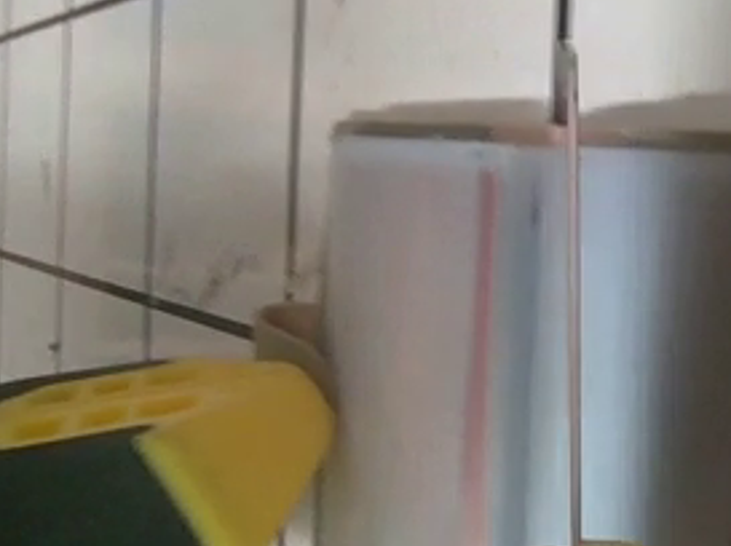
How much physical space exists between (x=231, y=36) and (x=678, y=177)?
0.182m

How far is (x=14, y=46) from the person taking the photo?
0.506m

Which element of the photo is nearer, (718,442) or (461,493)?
(718,442)

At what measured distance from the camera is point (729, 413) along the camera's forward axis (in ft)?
0.436

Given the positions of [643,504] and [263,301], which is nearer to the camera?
[643,504]

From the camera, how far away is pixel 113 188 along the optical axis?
383mm

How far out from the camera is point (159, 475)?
0.641ft

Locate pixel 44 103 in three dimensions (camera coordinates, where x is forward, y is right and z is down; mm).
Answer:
(461, -130, -71)

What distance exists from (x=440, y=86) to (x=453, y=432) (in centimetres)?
6.8

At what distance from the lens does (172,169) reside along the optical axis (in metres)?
0.335

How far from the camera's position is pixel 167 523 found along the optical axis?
19.7 cm

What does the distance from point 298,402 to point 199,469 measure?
26 millimetres

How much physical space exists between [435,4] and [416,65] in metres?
0.013

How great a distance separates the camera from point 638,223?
14.7cm

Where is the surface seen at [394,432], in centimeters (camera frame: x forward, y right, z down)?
(20.4, 0.6, 3.0)

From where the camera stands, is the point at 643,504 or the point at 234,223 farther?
the point at 234,223

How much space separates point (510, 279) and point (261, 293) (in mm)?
119

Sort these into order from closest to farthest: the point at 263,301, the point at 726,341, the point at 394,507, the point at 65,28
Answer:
the point at 726,341 → the point at 394,507 → the point at 263,301 → the point at 65,28

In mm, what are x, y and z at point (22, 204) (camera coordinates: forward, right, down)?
(491, -146, -30)

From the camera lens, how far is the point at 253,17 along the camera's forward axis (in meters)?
0.284

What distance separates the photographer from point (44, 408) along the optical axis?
22.3 cm

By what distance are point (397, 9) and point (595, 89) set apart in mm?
66

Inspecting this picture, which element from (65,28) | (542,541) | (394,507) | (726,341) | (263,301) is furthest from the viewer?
(65,28)
